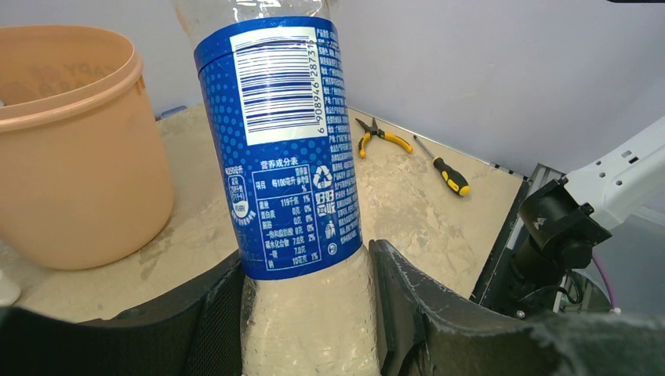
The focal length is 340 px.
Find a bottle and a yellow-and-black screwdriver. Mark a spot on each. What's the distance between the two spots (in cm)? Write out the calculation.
Bottle: at (264, 41), depth ≈ 9.4 cm
Yellow-and-black screwdriver: at (451, 175), depth ≈ 61.8 cm
Difference in the image plane ≈ 22.9 cm
Depth difference = 61.8 - 9.4 = 52.4 cm
Straight-line distance = √(difference in the image plane² + depth difference²) = √(22.9² + 52.4²) = 57.2 cm
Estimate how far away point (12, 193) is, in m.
0.334
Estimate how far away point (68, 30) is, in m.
0.438
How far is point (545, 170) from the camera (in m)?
0.678
